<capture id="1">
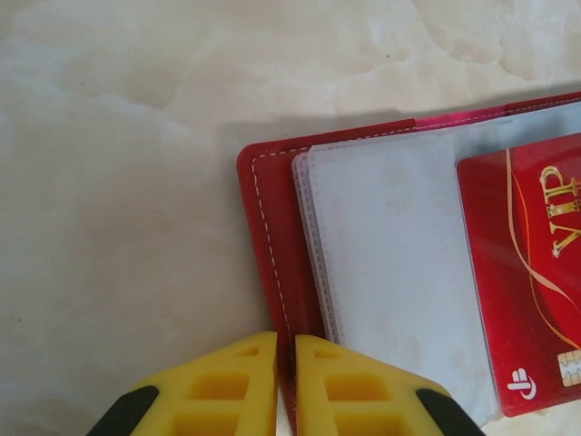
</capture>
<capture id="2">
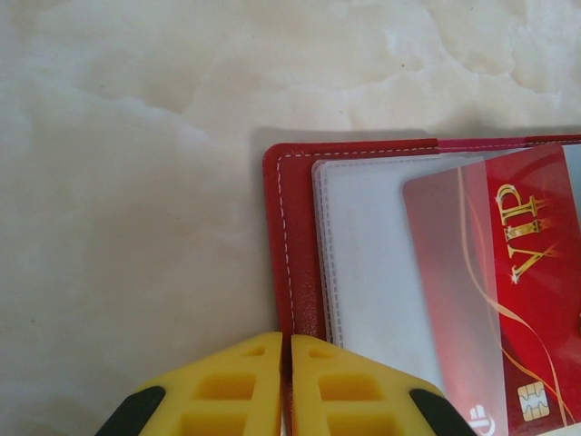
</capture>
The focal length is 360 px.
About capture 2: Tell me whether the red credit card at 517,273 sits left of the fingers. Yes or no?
no
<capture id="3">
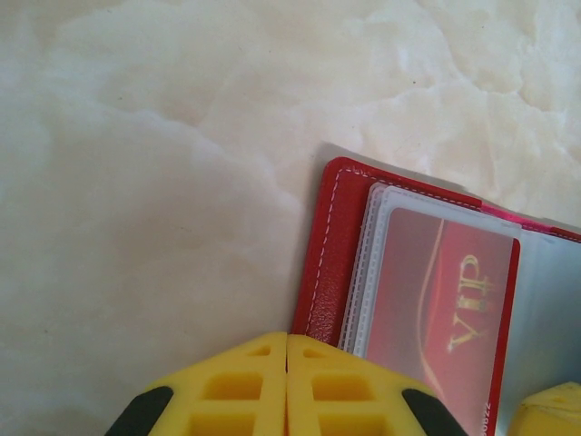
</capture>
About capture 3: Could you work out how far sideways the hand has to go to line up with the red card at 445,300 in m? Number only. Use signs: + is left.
-0.048
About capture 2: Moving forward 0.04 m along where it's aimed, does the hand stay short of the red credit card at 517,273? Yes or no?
no
